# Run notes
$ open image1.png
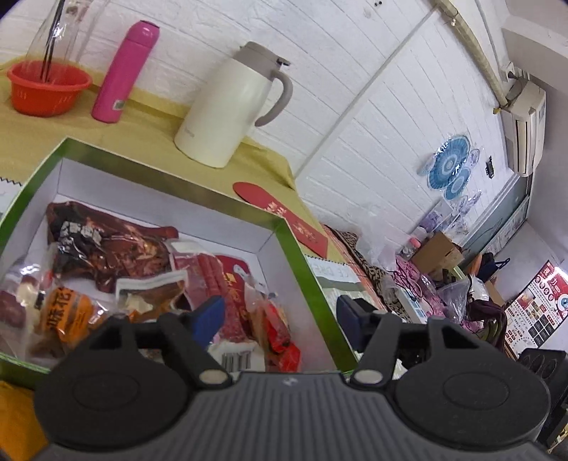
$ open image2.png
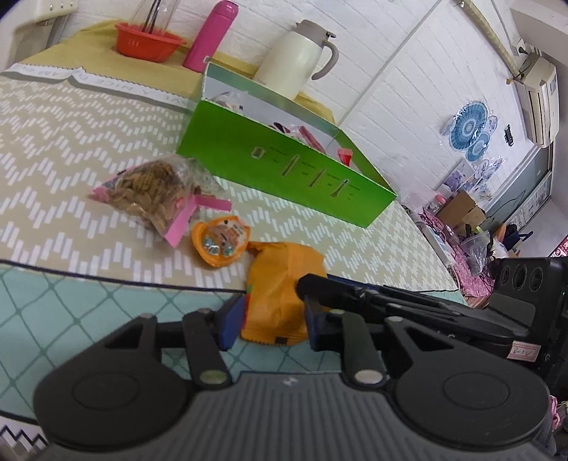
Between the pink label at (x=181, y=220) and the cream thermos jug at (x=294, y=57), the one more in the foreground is the pink label.
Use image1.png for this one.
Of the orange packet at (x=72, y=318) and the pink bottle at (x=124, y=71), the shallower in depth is the orange packet.
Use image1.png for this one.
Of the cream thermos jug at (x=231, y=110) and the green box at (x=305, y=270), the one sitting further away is the cream thermos jug.
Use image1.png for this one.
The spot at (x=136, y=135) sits 39.8 centimeters from the camera.
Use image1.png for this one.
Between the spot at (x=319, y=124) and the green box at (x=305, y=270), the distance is 52.1 centimeters.
